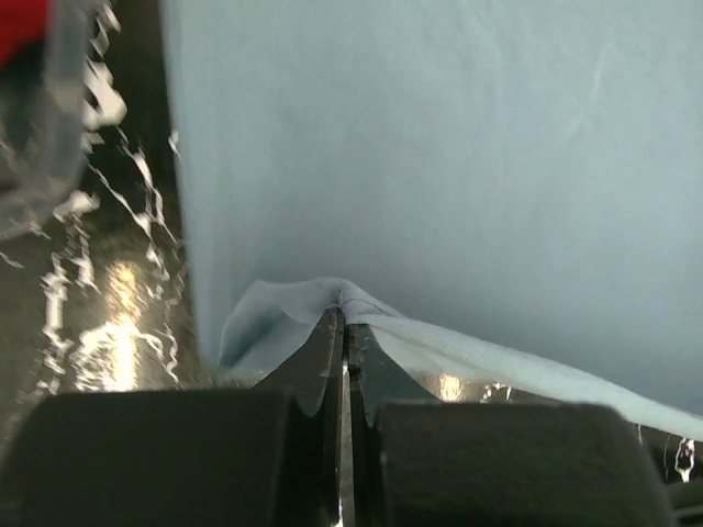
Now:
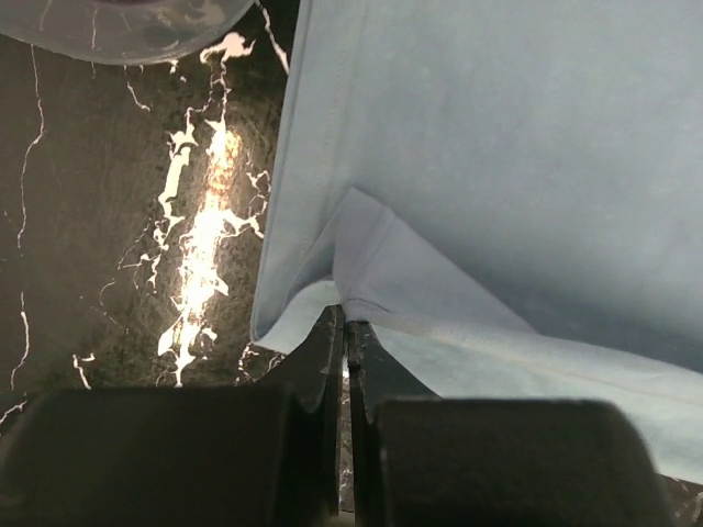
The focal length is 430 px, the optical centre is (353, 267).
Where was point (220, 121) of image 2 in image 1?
[84, 258]
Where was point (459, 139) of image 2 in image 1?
[272, 222]
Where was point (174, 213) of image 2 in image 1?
[62, 340]
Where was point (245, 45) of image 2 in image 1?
[93, 202]
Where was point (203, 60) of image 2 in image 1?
[59, 218]
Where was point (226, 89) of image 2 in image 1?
[83, 233]
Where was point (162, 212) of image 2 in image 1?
[49, 342]
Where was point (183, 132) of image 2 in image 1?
[53, 273]
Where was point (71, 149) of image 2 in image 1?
out of view
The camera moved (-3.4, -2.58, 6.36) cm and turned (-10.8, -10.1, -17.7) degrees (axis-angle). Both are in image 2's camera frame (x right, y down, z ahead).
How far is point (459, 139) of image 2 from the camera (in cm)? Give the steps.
Same point in image 1: (272, 222)
Lens distortion: small
Corrected for the turn = (272, 222) rotated by (10.8, 10.1, 17.7) degrees = (377, 128)
Disparity in x = 377 − 459 = -82 px
Pixels from centre = 377 − 353 = 24 px
Depth = (focal length × move right − pixels from centre × move ahead) / disparity = (430 × (-3.4) − 24 × 6.36) / (-82) = (-1462 − 152.64) / (-82) = -1614.64 / (-82) = 19.7 cm
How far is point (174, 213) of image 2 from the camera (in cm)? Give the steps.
Same point in image 1: (62, 340)
Lens distortion: small
Corrected for the turn = (62, 340) rotated by (10.8, 10.1, 17.7) degrees = (164, 184)
Disparity in y = 184 − 213 = -29 px
Pixels from centre = 184 − 267 = -83 px
Depth = (focal length × move down − pixels from centre × move ahead) / disparity = (430 × (-2.58) − (-83) × 6.36) / (-29) = (-1109.4 − (-527.88)) / (-29) = -581.52 / (-29) = 20.1 cm
